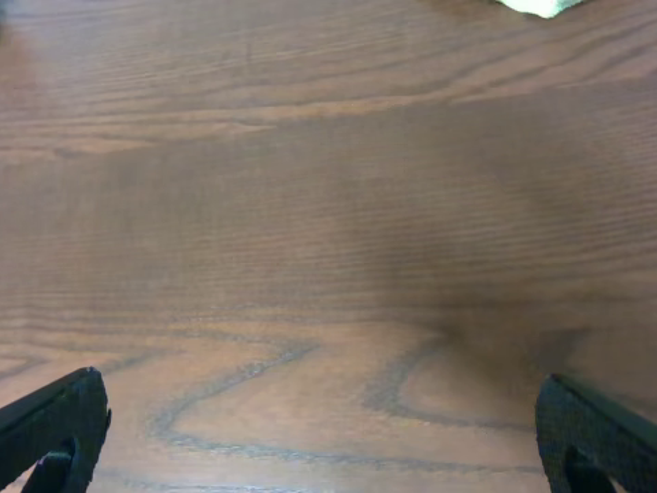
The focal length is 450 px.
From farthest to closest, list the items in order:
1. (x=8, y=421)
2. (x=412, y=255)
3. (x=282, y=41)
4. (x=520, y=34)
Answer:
(x=282, y=41) > (x=520, y=34) > (x=412, y=255) > (x=8, y=421)

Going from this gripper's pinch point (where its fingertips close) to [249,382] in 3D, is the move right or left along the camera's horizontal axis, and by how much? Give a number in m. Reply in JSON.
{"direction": "left", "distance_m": 0.046}

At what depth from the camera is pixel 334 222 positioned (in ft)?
1.026

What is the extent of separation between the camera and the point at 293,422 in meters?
0.259

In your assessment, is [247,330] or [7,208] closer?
[247,330]

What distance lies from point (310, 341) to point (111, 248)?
17.3 cm

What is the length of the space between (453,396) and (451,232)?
10.4 centimetres

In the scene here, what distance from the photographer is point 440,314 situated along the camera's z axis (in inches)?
10.79

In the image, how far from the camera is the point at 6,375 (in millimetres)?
301

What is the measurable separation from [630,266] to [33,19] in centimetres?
61.8

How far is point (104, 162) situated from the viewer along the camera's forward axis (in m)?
0.373

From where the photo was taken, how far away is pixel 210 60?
1.336ft

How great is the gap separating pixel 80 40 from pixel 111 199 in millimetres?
221

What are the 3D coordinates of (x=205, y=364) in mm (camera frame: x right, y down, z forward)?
(-79, 76, 282)

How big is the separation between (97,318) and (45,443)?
0.860ft

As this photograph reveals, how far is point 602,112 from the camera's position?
0.317 m

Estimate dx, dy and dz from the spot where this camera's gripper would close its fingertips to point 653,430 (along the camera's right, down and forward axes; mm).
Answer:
(53, -6, -25)

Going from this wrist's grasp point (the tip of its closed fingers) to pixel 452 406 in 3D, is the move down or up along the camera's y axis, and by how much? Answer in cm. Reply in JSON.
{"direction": "down", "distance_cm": 5.5}

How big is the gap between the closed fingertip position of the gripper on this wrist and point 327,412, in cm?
17.5

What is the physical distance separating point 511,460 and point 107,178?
0.352 metres

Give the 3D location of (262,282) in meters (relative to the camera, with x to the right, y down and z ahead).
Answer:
(-0.045, 0.025, 0.301)

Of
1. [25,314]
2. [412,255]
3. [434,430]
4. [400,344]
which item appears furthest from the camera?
[25,314]

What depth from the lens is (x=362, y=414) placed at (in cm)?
25.5

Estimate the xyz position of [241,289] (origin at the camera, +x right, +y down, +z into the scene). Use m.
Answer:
(-0.059, 0.029, 0.301)

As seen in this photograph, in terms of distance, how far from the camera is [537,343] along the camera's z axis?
0.847 ft

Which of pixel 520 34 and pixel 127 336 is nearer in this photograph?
pixel 127 336
